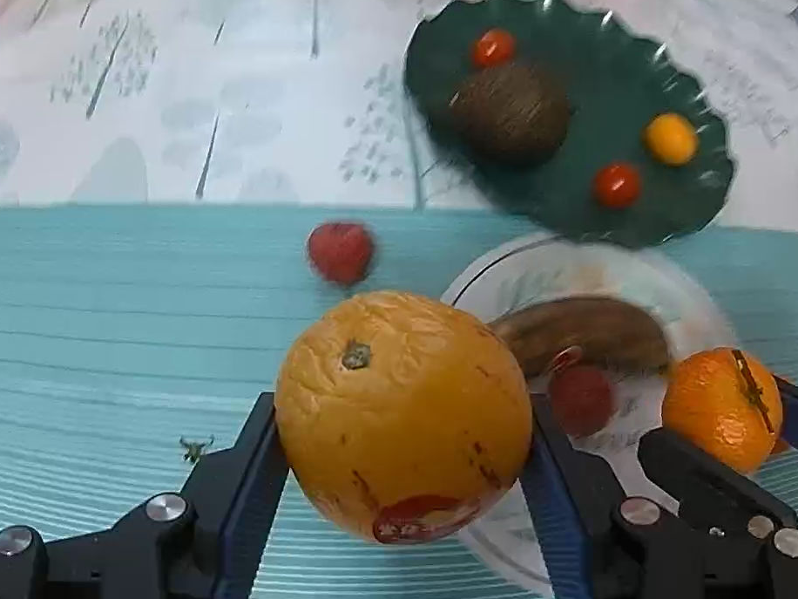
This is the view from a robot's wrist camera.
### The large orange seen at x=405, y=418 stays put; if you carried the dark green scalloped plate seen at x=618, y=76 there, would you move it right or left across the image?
left

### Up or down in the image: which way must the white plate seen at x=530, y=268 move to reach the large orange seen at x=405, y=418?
down

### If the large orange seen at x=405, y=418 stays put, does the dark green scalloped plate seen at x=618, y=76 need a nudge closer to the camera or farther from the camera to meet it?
closer

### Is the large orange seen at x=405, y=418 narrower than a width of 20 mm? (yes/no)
no

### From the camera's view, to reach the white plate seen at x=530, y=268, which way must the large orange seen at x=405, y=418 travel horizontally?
right

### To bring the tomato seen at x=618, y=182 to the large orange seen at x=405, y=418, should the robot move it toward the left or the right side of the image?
left

